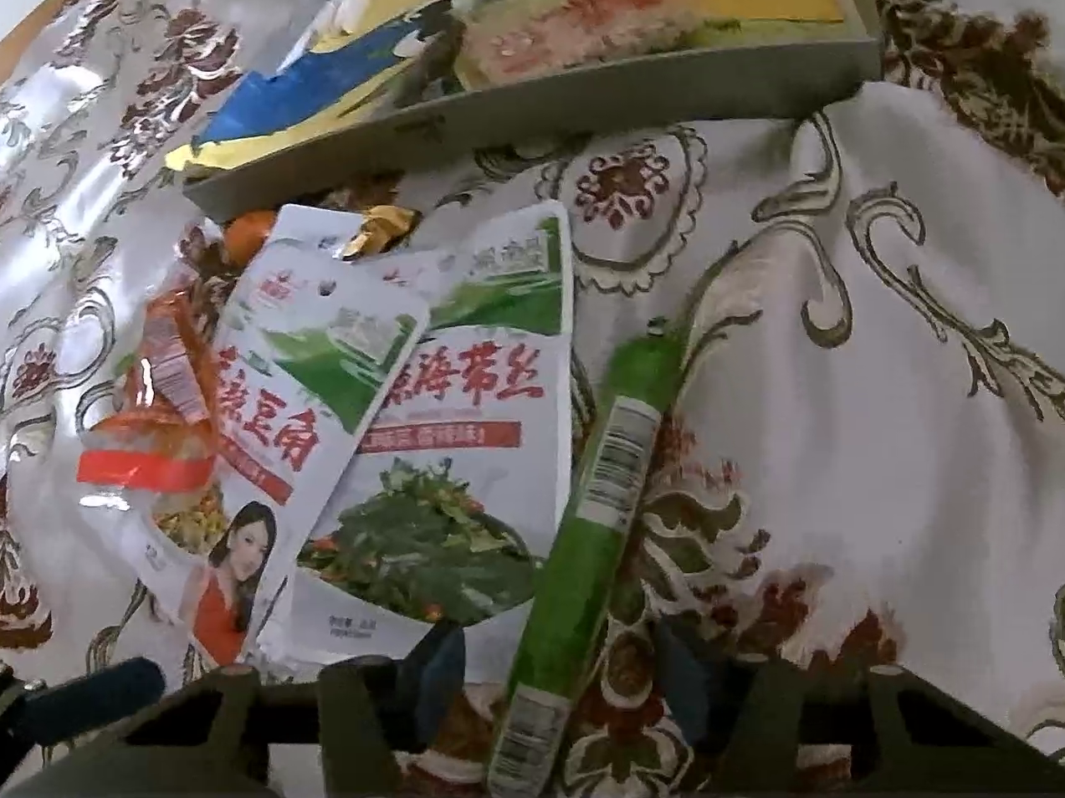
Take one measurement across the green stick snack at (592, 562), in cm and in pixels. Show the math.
True size ≈ 1.8 cm
Edge pixels: (551, 549), (616, 570)
Apparent size = √((616 − 551)² + (570 − 549)²) = 68 px
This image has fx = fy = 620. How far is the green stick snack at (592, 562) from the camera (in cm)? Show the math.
Depth = focal length × true size / apparent size = 620 × 1.8 / 68 = 16.4 cm
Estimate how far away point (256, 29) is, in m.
0.347
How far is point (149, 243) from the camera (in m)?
0.282
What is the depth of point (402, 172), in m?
0.252
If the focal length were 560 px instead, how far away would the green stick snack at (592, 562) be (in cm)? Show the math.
Depth = focal length × true size / apparent size = 560 × 1.8 / 68 = 14.8 cm
